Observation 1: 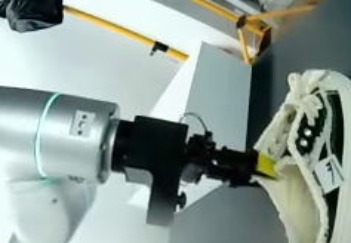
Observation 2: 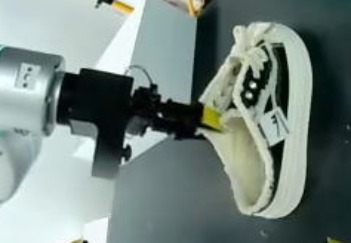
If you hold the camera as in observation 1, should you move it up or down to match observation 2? Down.
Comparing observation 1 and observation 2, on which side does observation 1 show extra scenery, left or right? Left.
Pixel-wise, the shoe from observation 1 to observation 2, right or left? Left.
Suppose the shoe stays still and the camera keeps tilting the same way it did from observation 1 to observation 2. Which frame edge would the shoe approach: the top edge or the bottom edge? The top edge.
